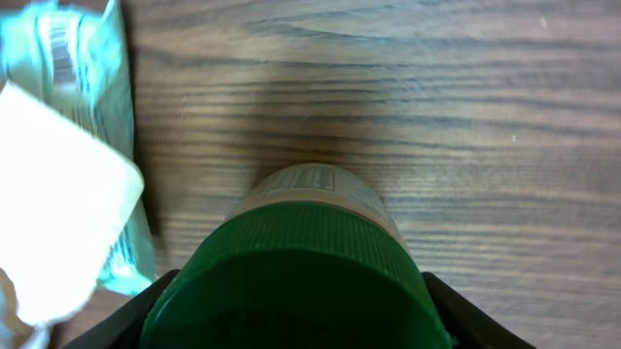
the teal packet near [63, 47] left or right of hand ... Left.
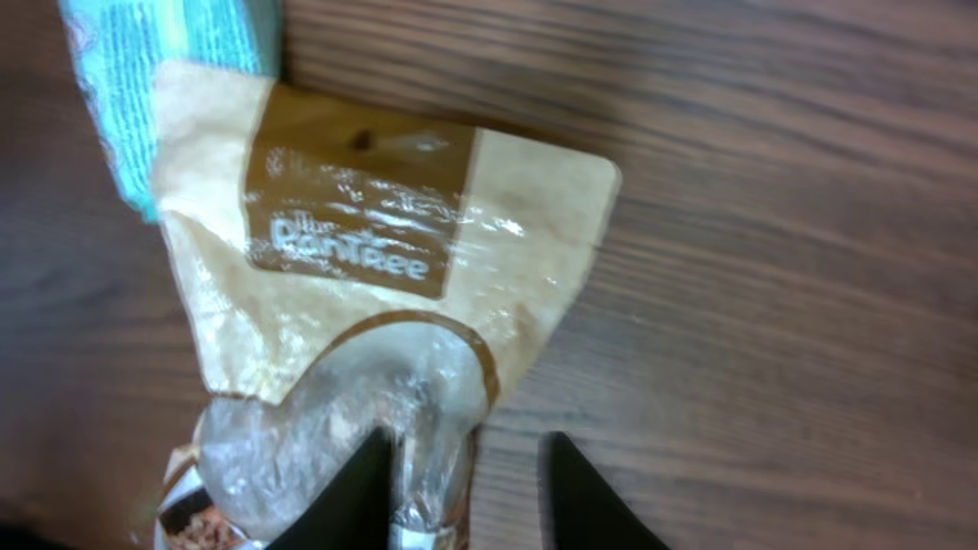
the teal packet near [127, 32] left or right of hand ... Left.
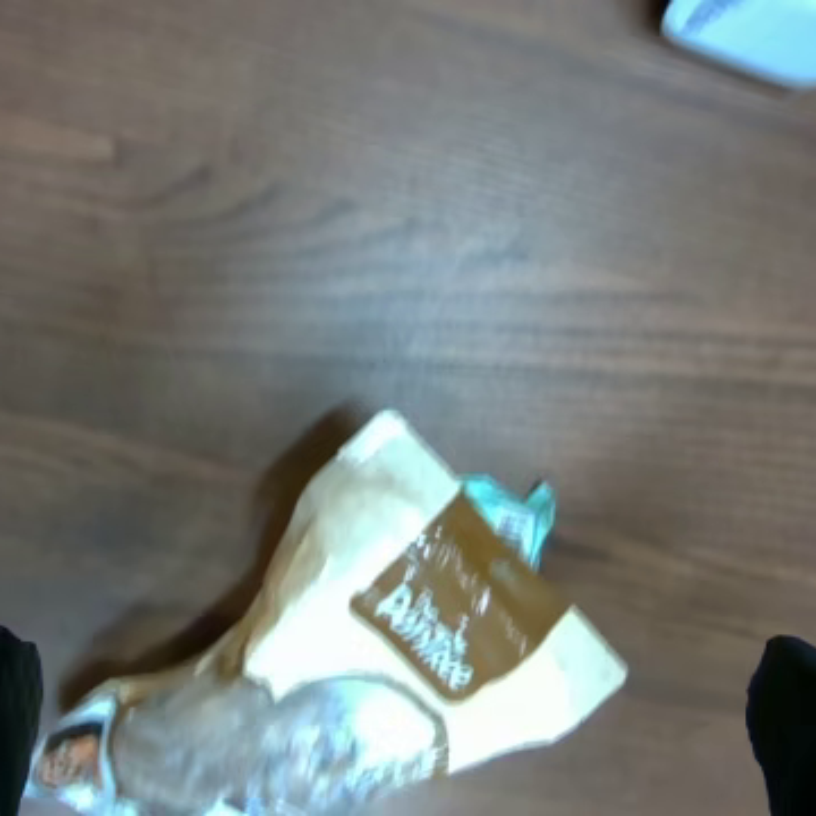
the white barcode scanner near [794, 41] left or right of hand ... Right.
